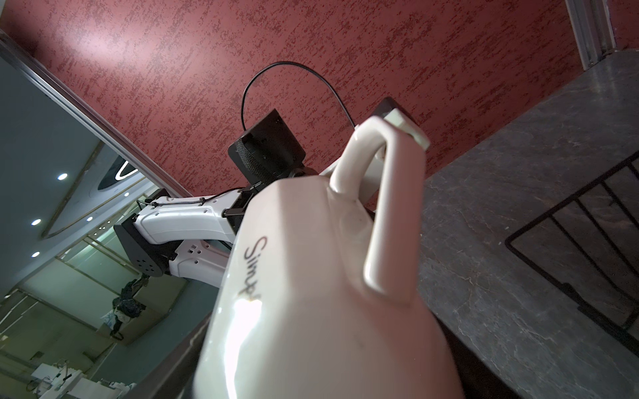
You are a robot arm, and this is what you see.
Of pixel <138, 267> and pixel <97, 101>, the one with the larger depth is pixel <97, 101>.
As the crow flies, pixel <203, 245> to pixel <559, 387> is 50.5 cm.
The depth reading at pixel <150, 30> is 52.4 cm.
